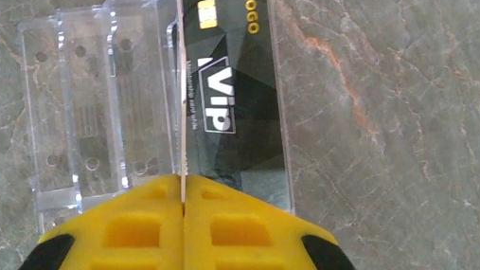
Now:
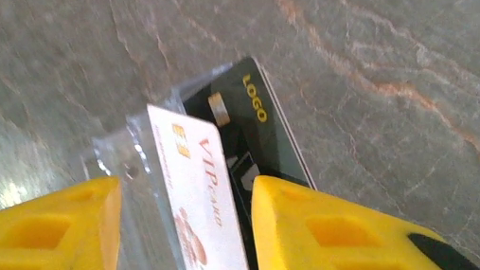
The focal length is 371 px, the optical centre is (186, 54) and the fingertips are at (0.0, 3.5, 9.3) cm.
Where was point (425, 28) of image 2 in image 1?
[355, 2]
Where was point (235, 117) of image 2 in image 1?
[223, 23]
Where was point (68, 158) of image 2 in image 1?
[5, 22]
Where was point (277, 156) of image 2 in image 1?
[255, 65]
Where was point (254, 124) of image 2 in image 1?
[241, 33]
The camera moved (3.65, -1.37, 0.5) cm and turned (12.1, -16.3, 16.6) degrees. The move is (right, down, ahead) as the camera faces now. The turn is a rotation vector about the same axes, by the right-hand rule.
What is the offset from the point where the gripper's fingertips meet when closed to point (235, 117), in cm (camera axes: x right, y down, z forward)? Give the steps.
Same point in image 1: (223, 23)
Lens distortion: small
Without the rotation = (223, 23) rotated by (-12.1, 16.3, -16.6) degrees = (335, 76)
Parallax in x = 335 - 235 = 100 px
Pixels from centre = 335 - 186 = 149 px
Depth = (focal length * move right - pixels from centre * move ahead) / parallax = (371 * 3.65 - 149 * 0.5) / 100 = (1354.15 - 74.5) / 100 = 1279.65 / 100 = 12.8 cm
Right of the camera = (x - centre x) * depth / focal length = (235 - 186) * 12.8 / 371 = 1.7 cm
Down from the camera = (y - centre y) * depth / focal length = (117 - 54) * 12.8 / 371 = 2.2 cm
Offset = (right, down, depth) - fingertips = (1.7, 2.2, 12.8) - (0.0, 3.5, 9.3) = (1.7, -1.3, 3.5) cm
Between the fingers? no
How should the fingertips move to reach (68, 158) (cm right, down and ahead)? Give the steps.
Same point in image 1: (5, 22)
Lens distortion: small
Without the rotation = (5, 22) rotated by (-12.1, 16.3, -16.6) degrees = (129, 134)
Parallax in x = 129 - 68 = 61 px
Pixels from centre = 129 - 186 = -57 px
Depth = (focal length * move right - pixels from centre * move ahead) / parallax = (371 * 3.65 - (-57) * 0.5) / 61 = (1354.15 - (-28.5)) / 61 = 1382.65 / 61 = 22.7 cm
Right of the camera = (x - centre x) * depth / focal length = (68 - 186) * 22.7 / 371 = -7.2 cm
Down from the camera = (y - centre y) * depth / focal length = (158 - 54) * 22.7 / 371 = 6.4 cm
Offset = (right, down, depth) - fingertips = (-7.2, 6.4, 22.7) - (0.0, 3.5, 9.3) = (-7.2, 2.9, 13.4) cm
Between the fingers? no
